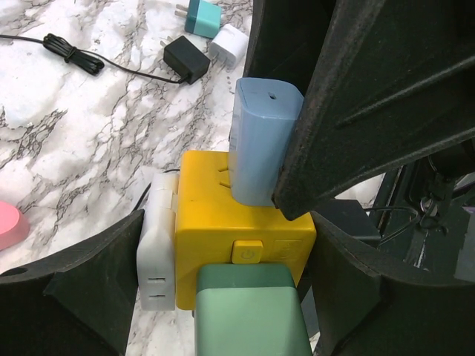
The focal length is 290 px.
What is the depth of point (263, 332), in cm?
10.4
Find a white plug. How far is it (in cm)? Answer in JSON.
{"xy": [156, 251], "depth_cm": 12.2}
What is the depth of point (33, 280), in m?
0.066
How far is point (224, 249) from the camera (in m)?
0.119
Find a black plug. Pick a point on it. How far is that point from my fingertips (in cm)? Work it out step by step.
Where the fingertips would meet: at (226, 218), depth ≈ 14.9 cm
Black plug: at (182, 55), depth ≈ 35.6 cm
Ahead = object depth − fingertip depth = 35.6 − 14.9 = 20.7 cm
Right of the fingertips ≈ -6.4 cm
Down from the fingertips ≈ -17.3 cm
Straight-line distance = √(ahead² + right² + down²) = √(20.7² + (-6.4)² + (-17.3)²) = 27.7 cm
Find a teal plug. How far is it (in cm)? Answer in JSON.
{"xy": [202, 15], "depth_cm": 38.4}
